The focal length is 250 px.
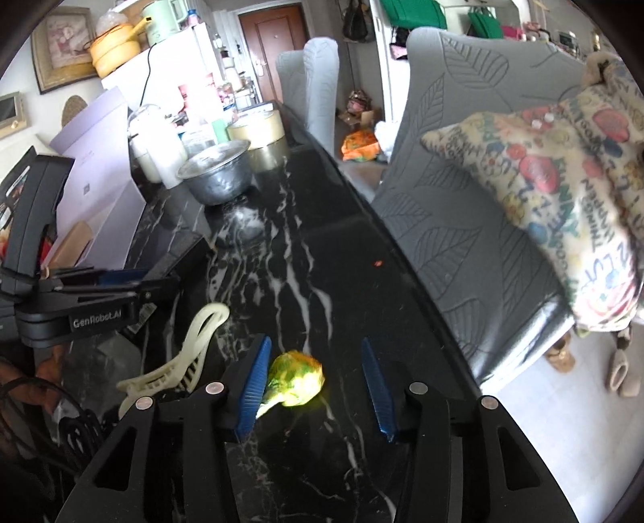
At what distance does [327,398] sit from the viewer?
121mm

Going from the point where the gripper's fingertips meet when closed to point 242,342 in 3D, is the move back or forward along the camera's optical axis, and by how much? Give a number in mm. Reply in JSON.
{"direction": "forward", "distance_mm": 23}

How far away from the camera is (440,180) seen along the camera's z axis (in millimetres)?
301

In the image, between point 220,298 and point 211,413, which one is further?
point 220,298

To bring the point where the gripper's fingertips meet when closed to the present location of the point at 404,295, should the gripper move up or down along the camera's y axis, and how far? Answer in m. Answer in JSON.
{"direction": "up", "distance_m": 0.023}

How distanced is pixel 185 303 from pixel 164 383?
3.16 inches

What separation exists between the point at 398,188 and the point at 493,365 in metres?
0.314

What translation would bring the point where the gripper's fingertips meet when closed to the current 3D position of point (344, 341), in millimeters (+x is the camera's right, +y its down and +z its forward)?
(15, 3, 12)

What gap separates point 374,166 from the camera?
1701mm

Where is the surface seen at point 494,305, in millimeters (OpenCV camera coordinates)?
(199, 35, 224)

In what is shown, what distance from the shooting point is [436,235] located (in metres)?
0.315

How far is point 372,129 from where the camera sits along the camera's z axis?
177.9cm

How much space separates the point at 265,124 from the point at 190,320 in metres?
0.356

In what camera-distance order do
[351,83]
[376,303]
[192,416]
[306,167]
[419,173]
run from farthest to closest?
[351,83]
[419,173]
[306,167]
[376,303]
[192,416]

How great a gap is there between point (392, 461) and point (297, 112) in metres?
0.743

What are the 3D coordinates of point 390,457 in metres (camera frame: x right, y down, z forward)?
(0.036, 0.090, 0.094)

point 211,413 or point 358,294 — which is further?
point 358,294

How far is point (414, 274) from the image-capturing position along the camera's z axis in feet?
0.544

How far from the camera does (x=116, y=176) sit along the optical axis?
11.99 inches

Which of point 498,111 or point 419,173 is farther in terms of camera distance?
point 419,173

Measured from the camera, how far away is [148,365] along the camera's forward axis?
0.489ft

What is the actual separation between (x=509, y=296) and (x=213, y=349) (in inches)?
11.12

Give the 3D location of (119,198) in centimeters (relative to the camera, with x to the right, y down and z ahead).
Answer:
(-28.4, -11.0, 26.1)

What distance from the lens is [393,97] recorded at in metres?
1.453

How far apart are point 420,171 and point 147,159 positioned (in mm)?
484

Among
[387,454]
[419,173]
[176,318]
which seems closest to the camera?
[387,454]

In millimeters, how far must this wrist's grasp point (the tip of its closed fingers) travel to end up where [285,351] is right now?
26
